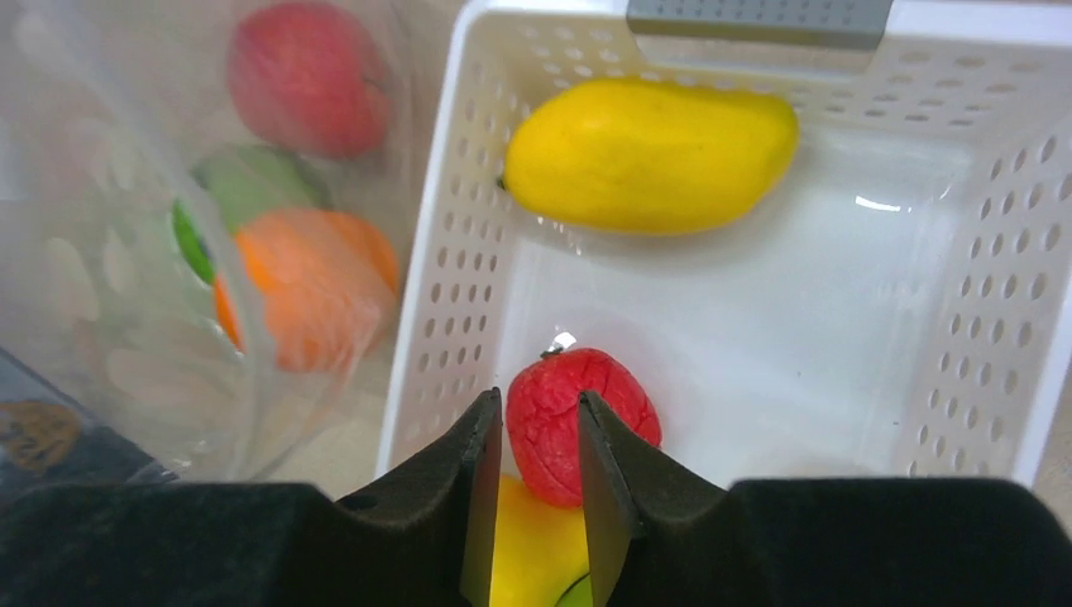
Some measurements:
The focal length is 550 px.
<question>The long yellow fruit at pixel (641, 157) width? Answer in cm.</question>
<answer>6.0 cm</answer>
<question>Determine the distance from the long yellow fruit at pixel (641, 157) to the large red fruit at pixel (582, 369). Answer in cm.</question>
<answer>8.8 cm</answer>
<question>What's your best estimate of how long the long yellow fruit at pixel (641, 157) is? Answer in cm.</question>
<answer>11.1 cm</answer>
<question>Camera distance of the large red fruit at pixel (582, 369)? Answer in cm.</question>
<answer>22.7 cm</answer>
